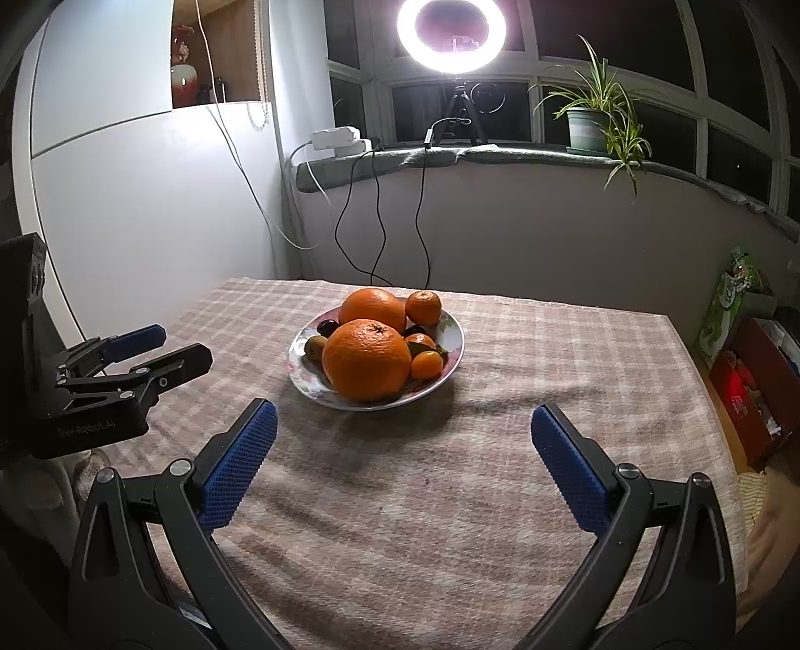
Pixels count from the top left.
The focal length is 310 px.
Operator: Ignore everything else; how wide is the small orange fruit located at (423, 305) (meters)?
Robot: My estimate is 0.038 m.
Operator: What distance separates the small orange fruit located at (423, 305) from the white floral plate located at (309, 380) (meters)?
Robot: Straight line: 0.137 m.
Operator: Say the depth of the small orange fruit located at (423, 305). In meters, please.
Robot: Looks like 0.318 m.
